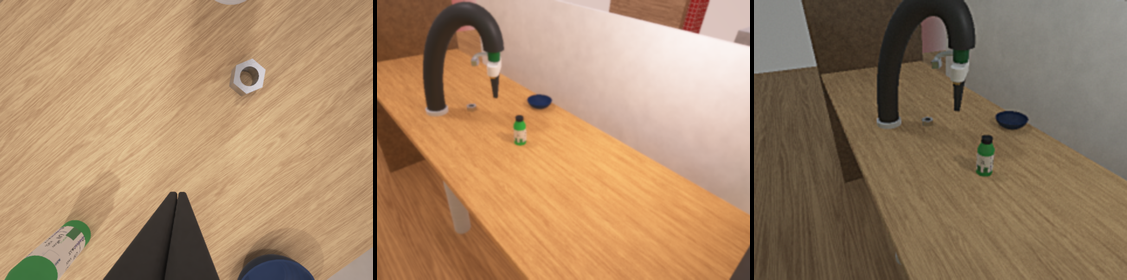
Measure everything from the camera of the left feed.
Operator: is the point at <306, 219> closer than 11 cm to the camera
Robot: No
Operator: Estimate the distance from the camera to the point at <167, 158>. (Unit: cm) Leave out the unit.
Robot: 24.2
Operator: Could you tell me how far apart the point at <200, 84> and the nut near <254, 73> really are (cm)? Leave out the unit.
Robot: 7.3
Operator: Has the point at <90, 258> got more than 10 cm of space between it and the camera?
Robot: Yes
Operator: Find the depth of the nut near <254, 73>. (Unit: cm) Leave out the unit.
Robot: 22.0
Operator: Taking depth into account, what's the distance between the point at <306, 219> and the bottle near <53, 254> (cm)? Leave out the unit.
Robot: 34.7
